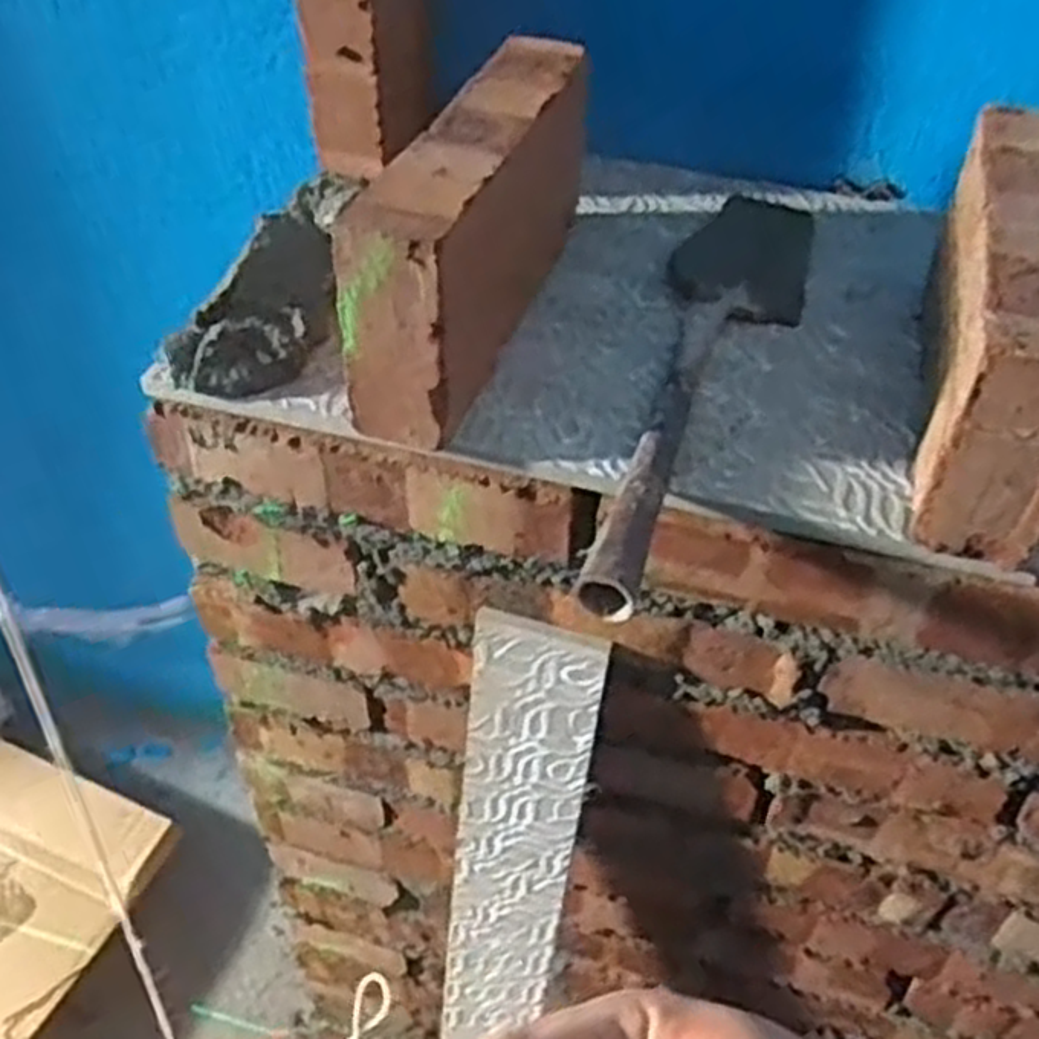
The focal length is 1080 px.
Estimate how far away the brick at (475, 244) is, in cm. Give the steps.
Endpoints: (579, 44), (358, 431)
Real size ≈ 21.0 cm
Apparent size = √((579 - 358)² + (431 - 44)²) = 446 px
Depth = focal length · real size / apparent size = 1080 · 21.0 / 446 = 50.9 cm
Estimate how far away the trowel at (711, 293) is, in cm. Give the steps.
Endpoints: (749, 196), (625, 620)
Real size ≈ 21.0 cm
Apparent size = √((749 - 625)² + (620 - 196)²) = 442 px
Depth = focal length · real size / apparent size = 1080 · 21.0 / 442 = 51.3 cm
